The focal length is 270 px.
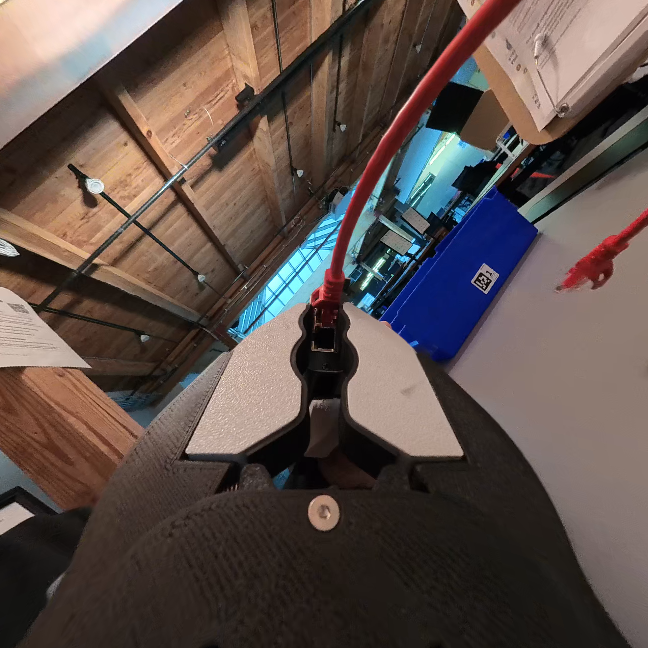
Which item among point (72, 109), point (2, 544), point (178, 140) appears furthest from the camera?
point (178, 140)

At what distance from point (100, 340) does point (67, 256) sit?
174.9 centimetres

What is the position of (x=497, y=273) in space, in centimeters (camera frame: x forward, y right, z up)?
(41.5, 26.5, 7.7)

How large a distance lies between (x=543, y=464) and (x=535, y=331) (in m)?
0.145

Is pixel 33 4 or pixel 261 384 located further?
pixel 33 4

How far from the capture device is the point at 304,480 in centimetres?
24.8

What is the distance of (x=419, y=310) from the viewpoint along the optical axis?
38.5 cm

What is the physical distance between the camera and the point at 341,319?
0.389 feet

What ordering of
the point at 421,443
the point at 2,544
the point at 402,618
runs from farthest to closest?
the point at 2,544, the point at 421,443, the point at 402,618

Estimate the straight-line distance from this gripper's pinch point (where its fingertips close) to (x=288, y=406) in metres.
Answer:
0.077

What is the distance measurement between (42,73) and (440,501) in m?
1.792

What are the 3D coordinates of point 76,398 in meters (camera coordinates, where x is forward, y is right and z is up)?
(0.751, -0.685, -0.206)

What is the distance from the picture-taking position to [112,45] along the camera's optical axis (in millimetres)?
1153

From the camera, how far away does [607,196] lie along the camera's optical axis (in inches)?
12.78

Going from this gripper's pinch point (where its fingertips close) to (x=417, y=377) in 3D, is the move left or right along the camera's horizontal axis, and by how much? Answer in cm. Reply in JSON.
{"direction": "right", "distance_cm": 2.9}

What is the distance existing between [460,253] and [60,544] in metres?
0.604

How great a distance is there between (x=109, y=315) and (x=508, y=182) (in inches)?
176.27

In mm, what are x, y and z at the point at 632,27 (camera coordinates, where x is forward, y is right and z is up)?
(245, 278, 267)

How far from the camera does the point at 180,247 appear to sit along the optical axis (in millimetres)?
3854

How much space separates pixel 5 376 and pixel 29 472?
0.247 metres

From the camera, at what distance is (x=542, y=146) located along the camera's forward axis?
1576 millimetres

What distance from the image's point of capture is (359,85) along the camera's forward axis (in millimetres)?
4799

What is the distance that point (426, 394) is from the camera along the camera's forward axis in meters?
0.079

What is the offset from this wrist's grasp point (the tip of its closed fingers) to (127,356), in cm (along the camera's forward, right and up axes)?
(422.3, -316.4, -53.1)

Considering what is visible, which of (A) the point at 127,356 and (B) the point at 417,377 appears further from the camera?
(A) the point at 127,356

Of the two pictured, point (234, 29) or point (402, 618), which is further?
point (234, 29)

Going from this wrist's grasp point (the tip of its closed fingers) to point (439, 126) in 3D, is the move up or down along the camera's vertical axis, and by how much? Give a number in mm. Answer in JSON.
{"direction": "up", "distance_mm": 1268}
